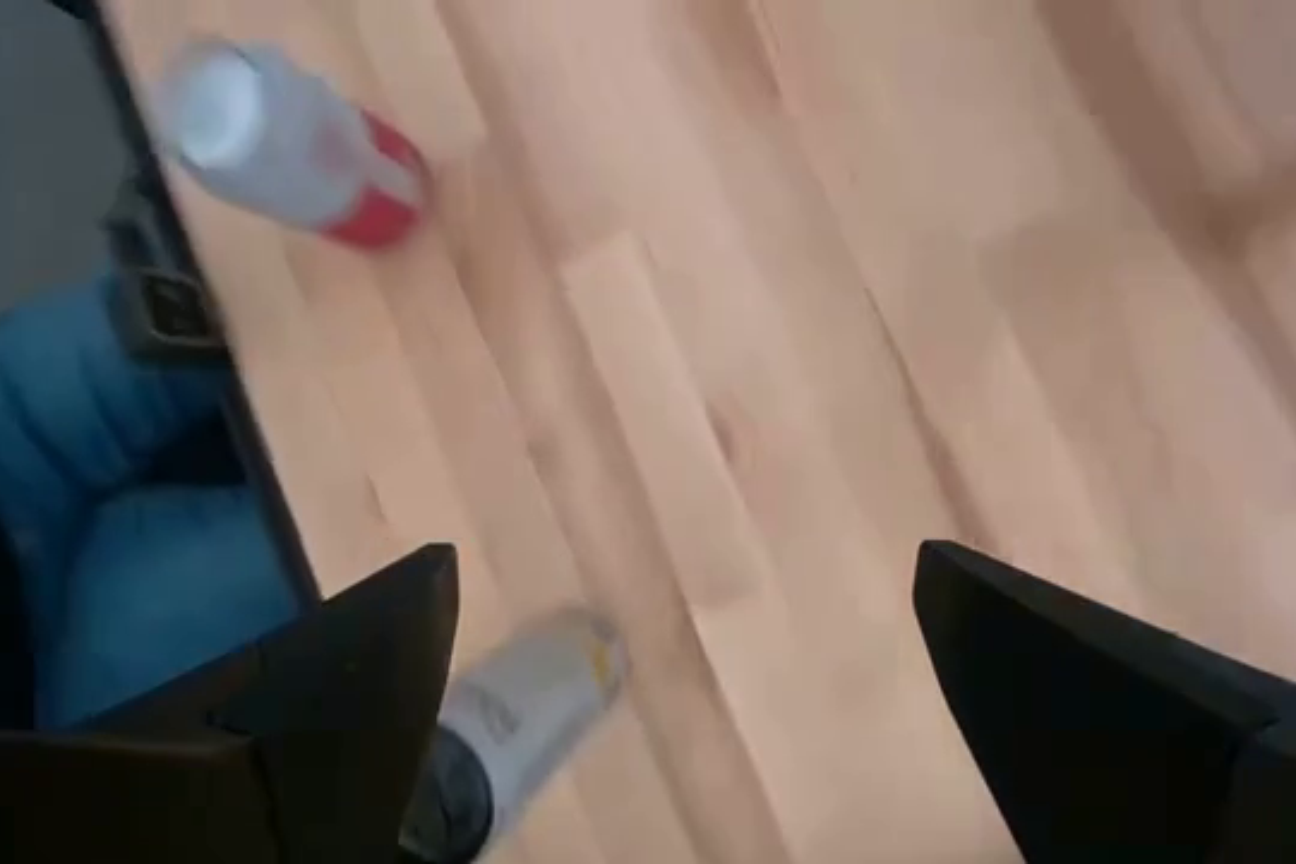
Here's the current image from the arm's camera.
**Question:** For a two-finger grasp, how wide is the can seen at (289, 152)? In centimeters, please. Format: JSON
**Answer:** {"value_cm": 6.3}

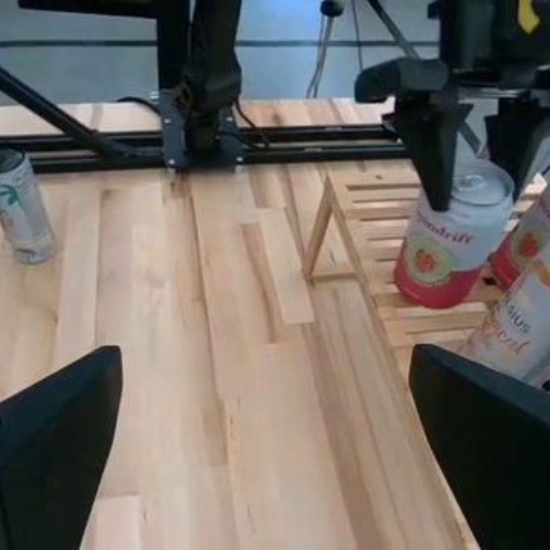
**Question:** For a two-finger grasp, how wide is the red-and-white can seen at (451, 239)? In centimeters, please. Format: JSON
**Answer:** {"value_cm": 6.1}

